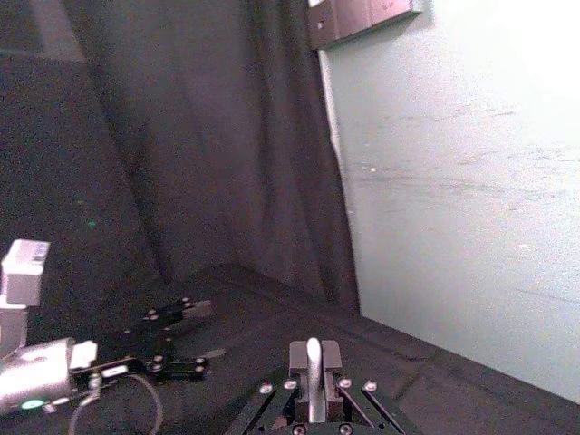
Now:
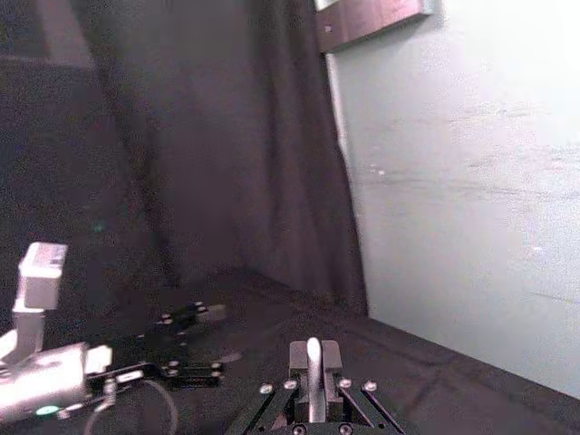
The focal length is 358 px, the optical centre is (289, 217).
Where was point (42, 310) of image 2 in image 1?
[24, 306]
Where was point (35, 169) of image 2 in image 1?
[26, 165]
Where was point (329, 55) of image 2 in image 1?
[321, 52]
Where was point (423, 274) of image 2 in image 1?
[414, 271]
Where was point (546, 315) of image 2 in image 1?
[533, 312]
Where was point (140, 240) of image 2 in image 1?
[132, 236]
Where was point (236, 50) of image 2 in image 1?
[228, 46]
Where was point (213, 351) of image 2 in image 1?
[198, 346]
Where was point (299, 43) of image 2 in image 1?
[292, 40]
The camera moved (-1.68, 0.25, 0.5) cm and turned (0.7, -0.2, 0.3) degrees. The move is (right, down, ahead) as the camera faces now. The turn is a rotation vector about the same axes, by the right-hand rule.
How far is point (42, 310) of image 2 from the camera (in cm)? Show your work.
Same point in image 1: (24, 306)
Lens distortion: small
With the camera's turn undone = (24, 306) rotated by (-0.7, 0.2, -0.3) degrees = (26, 312)
Disparity in x = 26 − 42 = -16 px
Pixels from centre = 26 − 289 = -263 px
Depth = (focal length × move right − pixels from centre × move ahead) / disparity = (358 × (-1.68) − (-263) × 0.5) / (-16) = (-601.44 − (-131.5)) / (-16) = -469.94 / (-16) = 29.4 cm
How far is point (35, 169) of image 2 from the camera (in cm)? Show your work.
Same point in image 1: (26, 165)
Lens distortion: small
With the camera's turn undone = (26, 165) rotated by (-0.7, 0.2, -0.3) degrees = (28, 171)
Disparity in x = 28 − 35 = -7 px, too small to triangulate
Depth ≈ 67.0 cm
